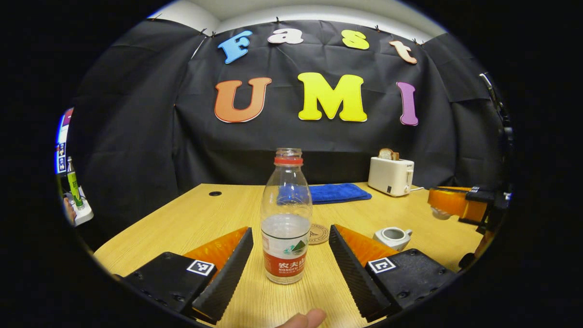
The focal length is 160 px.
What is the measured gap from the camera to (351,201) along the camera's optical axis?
0.49 meters

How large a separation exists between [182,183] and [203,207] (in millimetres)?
398

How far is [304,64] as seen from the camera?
0.64 meters

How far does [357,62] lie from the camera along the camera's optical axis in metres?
0.63

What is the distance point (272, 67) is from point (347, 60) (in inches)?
16.68

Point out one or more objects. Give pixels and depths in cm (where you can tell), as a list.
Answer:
- small pale teapot (393, 236): 18.6 cm
- monitor (62, 144)
- wooden table (197, 221): 31.0 cm
- teapot lid (438, 212)
- green bottle (73, 187)
- clear water bottle (284, 231)

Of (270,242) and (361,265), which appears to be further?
(270,242)

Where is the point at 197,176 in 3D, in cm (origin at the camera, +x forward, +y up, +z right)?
(66.2, -6.8, -47.1)

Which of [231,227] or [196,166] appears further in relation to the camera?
[196,166]

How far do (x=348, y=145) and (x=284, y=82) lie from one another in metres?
0.46

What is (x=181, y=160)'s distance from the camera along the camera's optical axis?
0.64 meters

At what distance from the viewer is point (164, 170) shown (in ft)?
1.81

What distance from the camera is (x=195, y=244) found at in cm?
21.9

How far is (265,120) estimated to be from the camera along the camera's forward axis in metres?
0.65

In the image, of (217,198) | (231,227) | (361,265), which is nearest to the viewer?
(361,265)

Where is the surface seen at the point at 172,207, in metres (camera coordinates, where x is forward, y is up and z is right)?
(0.353, -0.153, -0.372)

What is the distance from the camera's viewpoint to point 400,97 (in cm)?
60.9

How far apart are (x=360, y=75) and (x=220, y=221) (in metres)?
0.94
